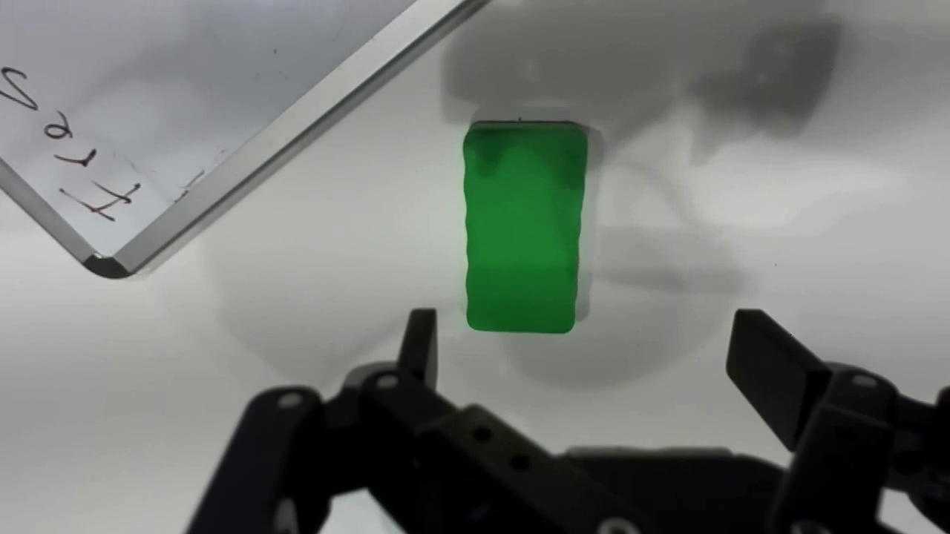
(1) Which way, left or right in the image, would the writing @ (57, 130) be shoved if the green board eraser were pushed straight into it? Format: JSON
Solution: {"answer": "left"}
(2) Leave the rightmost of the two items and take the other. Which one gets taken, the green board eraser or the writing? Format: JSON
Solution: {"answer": "the writing"}
